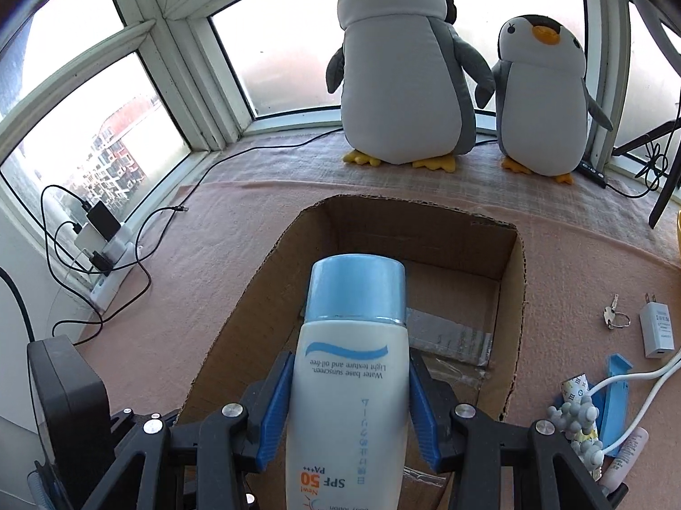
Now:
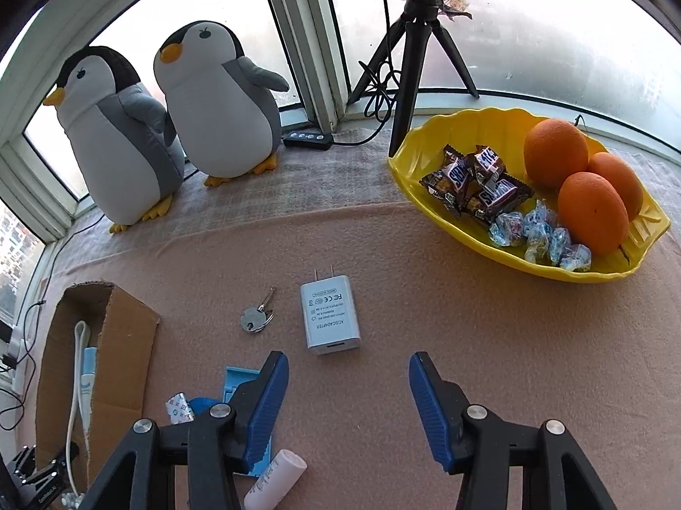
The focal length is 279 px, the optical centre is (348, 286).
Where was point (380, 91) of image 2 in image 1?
[651, 165]
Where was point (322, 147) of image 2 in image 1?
[601, 184]
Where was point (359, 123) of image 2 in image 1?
[620, 176]
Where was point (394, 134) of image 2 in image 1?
[658, 204]
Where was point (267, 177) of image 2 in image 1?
[567, 189]
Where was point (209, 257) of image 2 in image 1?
[548, 243]
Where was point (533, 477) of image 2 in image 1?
on the gripper
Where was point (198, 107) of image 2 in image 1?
[550, 98]
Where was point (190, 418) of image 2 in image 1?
[588, 401]
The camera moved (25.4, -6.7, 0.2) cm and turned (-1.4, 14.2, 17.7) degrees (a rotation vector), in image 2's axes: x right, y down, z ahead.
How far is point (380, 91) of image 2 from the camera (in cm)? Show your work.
Match in image 1: (651, 165)
Lens distortion: too large to triangulate
Depth ≈ 24.9 cm
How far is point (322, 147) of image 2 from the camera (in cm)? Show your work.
Match in image 1: (601, 184)
Lens distortion: too large to triangulate
Depth ≈ 30.8 cm
